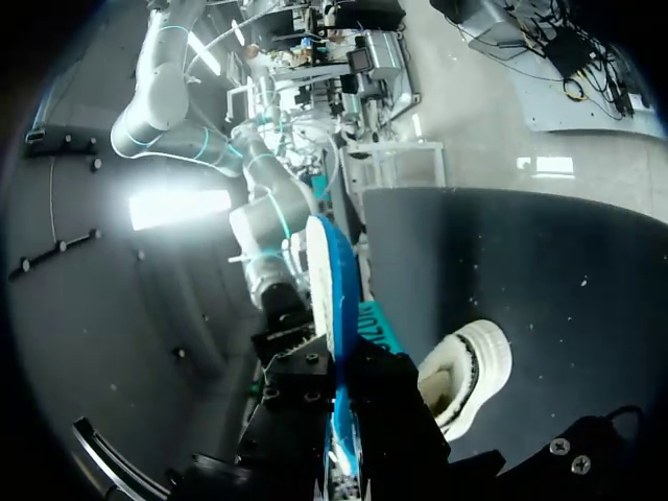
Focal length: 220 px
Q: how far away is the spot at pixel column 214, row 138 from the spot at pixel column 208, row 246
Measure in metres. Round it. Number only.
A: 4.3
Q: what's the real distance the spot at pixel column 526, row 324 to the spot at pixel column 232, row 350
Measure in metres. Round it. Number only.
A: 4.6
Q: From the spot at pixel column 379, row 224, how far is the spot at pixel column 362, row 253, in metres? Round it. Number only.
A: 0.9
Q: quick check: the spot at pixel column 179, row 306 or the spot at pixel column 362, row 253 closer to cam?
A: spot at pixel column 362, row 253
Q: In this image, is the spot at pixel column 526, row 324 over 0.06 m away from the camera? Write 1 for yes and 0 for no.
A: 1
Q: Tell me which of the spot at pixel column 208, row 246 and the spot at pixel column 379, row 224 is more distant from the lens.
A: spot at pixel column 208, row 246
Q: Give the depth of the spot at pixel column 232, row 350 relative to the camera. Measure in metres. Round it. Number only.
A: 3.7
